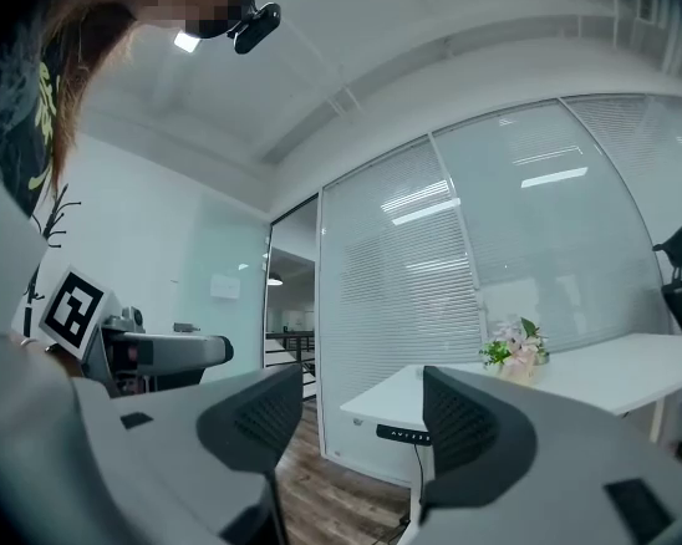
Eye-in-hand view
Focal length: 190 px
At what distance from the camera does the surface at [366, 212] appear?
around 137.8 centimetres

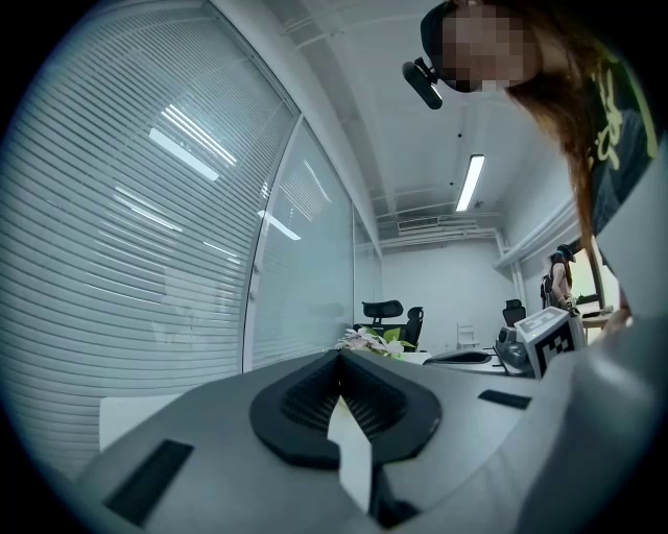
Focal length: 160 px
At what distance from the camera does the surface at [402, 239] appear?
around 325.5 centimetres

